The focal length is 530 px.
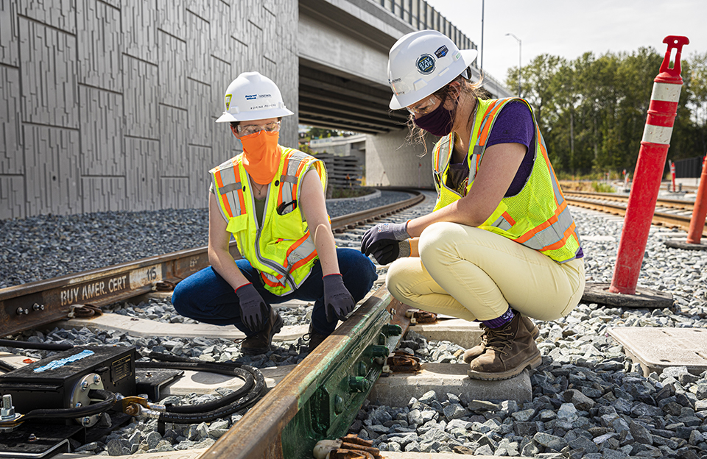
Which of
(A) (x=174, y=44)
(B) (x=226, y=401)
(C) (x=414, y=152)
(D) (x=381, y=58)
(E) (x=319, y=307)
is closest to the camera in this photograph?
(B) (x=226, y=401)

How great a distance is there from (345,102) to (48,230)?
22.8m

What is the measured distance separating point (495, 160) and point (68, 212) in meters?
8.70

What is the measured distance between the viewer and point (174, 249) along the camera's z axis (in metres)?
6.52

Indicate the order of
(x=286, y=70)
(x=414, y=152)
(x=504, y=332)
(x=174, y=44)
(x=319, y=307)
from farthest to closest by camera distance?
(x=414, y=152) → (x=286, y=70) → (x=174, y=44) → (x=319, y=307) → (x=504, y=332)

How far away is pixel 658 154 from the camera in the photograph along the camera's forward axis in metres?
3.62

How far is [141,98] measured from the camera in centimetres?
1075

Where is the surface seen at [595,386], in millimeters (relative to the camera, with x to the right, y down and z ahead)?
(1016, 660, 2219)

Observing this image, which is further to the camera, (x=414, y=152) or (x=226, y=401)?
(x=414, y=152)

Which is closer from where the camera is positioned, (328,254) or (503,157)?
(503,157)

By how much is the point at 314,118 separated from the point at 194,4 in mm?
25495

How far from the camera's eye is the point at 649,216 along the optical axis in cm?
373

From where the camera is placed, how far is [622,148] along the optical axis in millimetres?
59719

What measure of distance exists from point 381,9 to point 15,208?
17214 mm

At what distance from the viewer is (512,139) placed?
211 centimetres

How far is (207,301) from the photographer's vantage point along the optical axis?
288cm

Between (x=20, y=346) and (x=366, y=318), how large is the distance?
1716 millimetres

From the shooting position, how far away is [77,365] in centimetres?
194

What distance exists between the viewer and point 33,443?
1719 mm

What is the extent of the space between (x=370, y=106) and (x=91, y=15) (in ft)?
73.1

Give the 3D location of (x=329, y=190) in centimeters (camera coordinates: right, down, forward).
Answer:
(-102, -168, 2250)

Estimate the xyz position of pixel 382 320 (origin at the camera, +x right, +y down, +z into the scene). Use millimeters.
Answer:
(142, 443, 2574)

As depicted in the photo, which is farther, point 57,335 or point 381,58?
point 381,58
